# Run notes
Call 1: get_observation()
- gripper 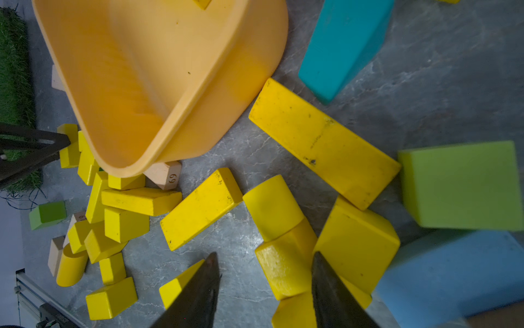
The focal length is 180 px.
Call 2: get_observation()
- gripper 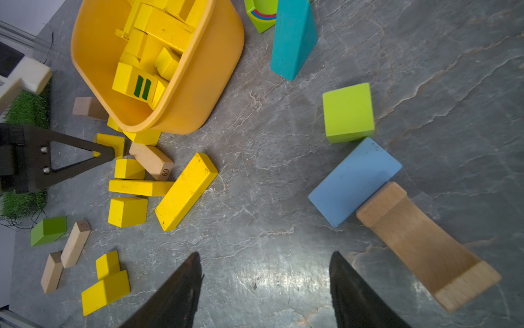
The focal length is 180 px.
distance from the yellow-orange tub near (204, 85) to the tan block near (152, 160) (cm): 12.2
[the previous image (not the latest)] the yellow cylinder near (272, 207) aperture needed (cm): 2.8
